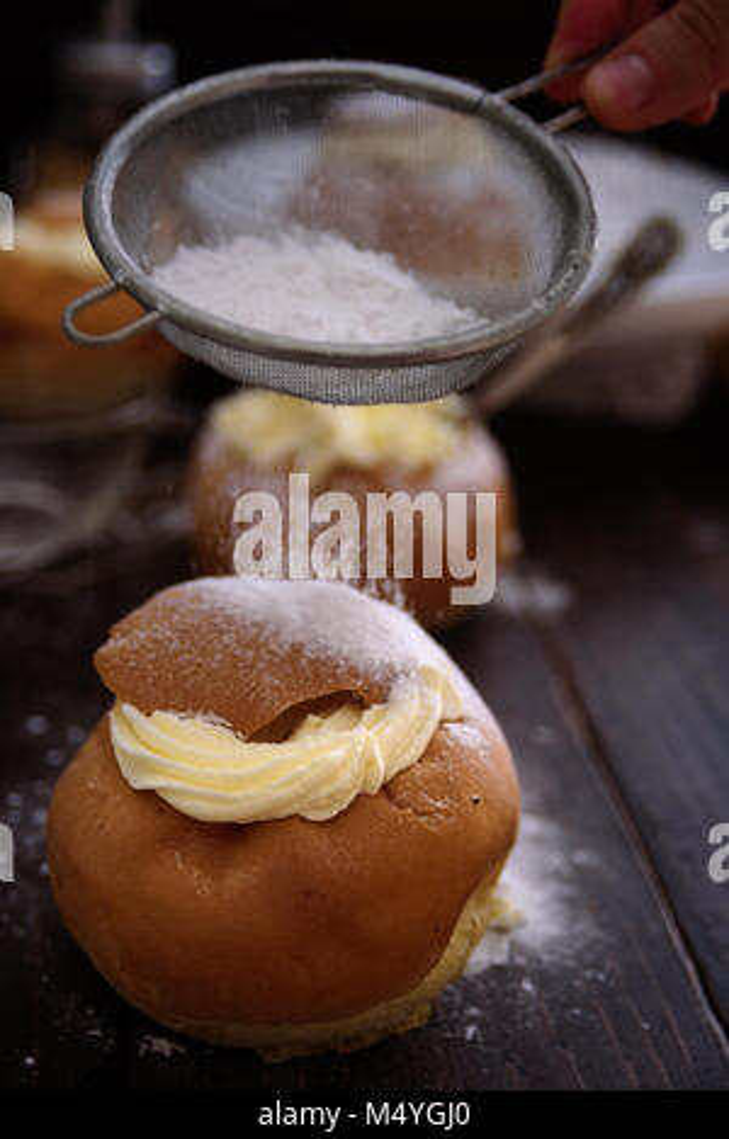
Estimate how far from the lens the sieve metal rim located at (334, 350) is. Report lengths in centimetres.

34.7 cm

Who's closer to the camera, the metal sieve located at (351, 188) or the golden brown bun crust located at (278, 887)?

the golden brown bun crust

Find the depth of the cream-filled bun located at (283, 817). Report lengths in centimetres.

35.0 cm

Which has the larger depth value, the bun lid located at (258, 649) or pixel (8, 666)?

pixel (8, 666)

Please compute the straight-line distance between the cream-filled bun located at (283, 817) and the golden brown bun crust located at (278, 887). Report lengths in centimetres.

1.3 cm

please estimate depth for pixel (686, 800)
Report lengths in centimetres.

43.7 cm

